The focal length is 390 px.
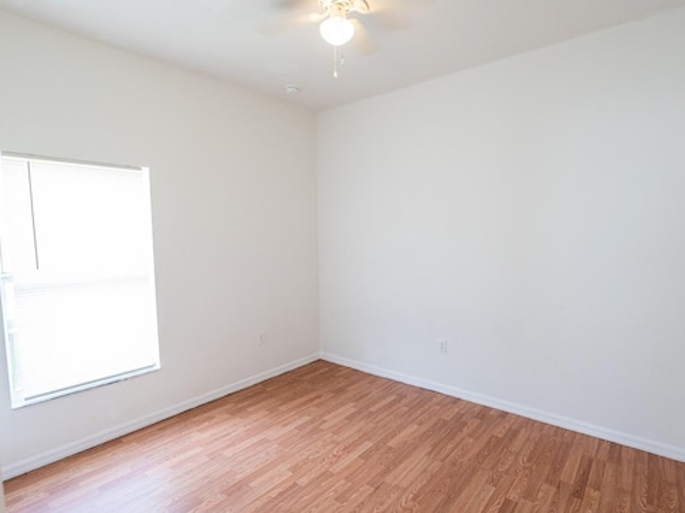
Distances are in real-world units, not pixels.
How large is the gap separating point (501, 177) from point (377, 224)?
1220mm

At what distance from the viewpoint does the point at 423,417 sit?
301cm

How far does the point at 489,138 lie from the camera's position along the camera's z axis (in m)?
3.05

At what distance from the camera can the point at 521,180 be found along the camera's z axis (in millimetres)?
2913

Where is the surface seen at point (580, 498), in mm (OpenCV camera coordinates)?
(1296, 1316, 2073)

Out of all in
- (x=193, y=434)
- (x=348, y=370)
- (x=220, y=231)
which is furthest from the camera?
(x=348, y=370)

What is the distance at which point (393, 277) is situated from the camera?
3732 mm

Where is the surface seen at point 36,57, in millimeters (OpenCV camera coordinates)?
(-1835, -1193, 2356)

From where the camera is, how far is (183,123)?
3083mm

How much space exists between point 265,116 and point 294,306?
1.91 metres

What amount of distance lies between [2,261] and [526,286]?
3.45m

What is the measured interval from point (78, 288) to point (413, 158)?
9.20 feet

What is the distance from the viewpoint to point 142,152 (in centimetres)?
285

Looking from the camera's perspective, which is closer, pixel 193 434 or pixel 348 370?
pixel 193 434

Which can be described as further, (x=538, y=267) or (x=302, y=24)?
(x=538, y=267)

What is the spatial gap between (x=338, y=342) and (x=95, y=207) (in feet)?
8.57

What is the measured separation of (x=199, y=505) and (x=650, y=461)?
2.70m

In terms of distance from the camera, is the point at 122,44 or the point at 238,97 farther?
the point at 238,97

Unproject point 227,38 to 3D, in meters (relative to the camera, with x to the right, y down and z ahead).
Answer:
(-0.76, -1.44, 2.60)

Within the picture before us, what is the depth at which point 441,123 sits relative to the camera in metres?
3.31

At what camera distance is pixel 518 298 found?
117 inches

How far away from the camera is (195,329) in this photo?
3.21 m

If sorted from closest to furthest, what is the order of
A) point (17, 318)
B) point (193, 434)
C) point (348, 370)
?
point (17, 318)
point (193, 434)
point (348, 370)
